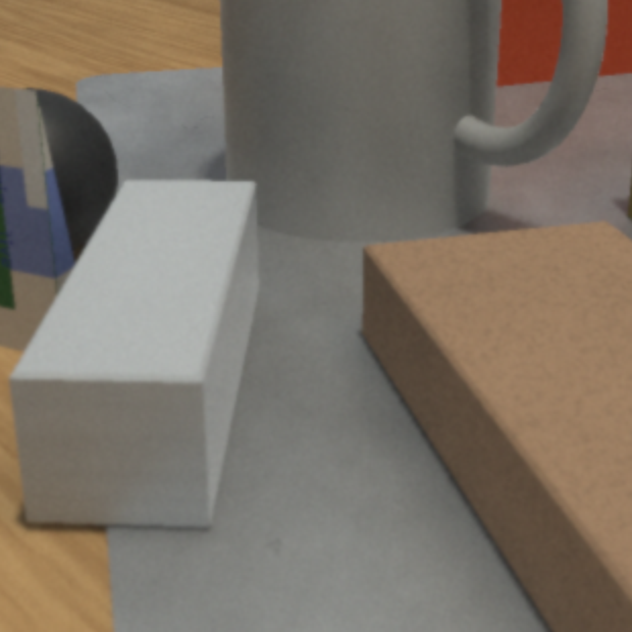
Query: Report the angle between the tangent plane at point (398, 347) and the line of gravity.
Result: 0°
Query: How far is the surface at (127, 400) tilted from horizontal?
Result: 90°
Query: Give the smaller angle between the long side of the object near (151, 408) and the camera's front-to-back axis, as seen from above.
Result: 2°
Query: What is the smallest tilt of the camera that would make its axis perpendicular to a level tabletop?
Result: 64°
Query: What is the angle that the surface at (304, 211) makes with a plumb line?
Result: 0°
